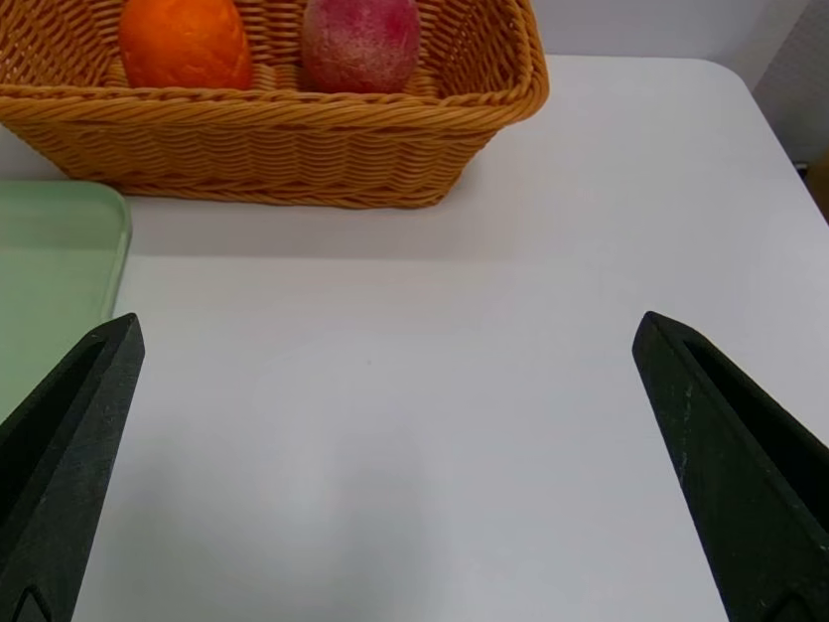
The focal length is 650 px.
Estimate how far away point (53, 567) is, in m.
0.09
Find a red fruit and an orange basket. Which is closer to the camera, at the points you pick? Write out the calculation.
Red fruit: at (358, 31), depth ≈ 36.2 cm
Orange basket: at (270, 145), depth ≈ 32.4 cm
Comparison: 32.4 < 36.2
Answer: orange basket
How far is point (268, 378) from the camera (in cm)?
31.2
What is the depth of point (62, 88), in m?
0.29
